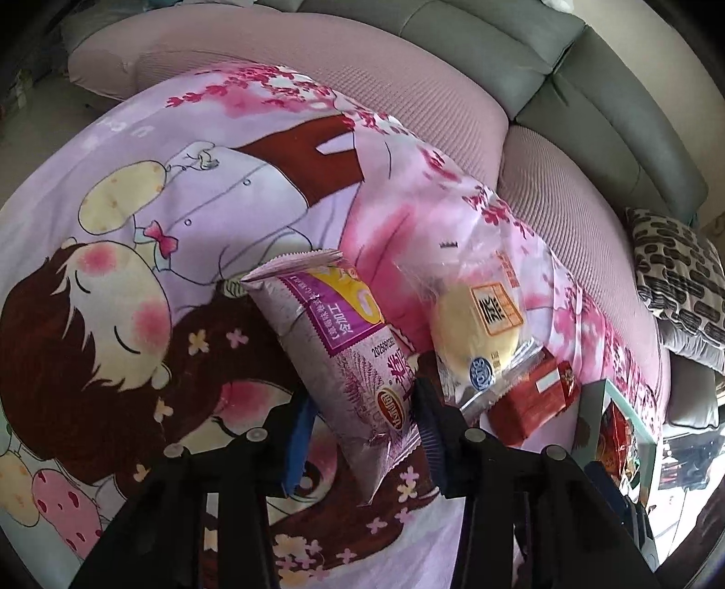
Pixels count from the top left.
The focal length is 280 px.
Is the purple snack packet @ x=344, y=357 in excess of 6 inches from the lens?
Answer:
No.
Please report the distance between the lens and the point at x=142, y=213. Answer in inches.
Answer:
4.8 inches.
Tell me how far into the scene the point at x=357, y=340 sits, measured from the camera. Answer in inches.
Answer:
3.9 inches.
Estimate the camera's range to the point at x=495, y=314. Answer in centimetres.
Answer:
14.1 centimetres.
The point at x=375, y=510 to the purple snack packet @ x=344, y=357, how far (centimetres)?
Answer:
9.4 centimetres.
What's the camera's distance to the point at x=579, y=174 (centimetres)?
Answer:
52.5 centimetres.
